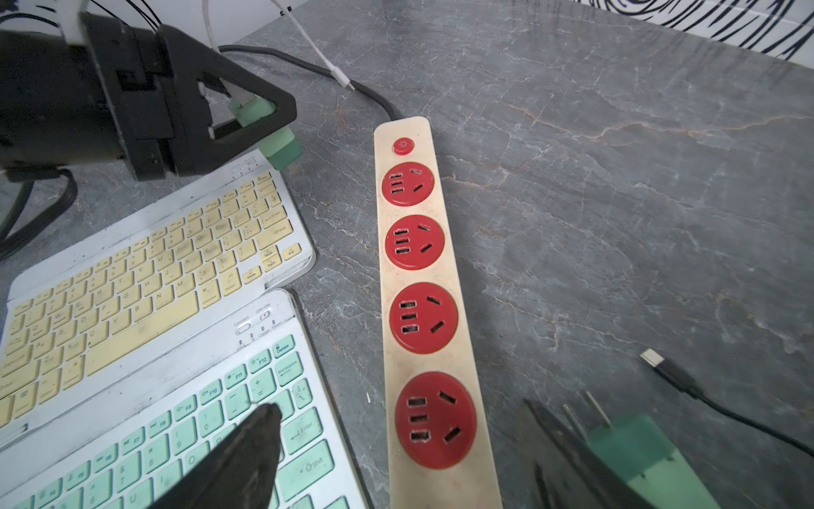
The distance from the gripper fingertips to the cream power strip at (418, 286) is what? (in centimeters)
7.3 centimeters from the fingertips.

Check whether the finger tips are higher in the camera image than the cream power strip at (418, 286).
No.

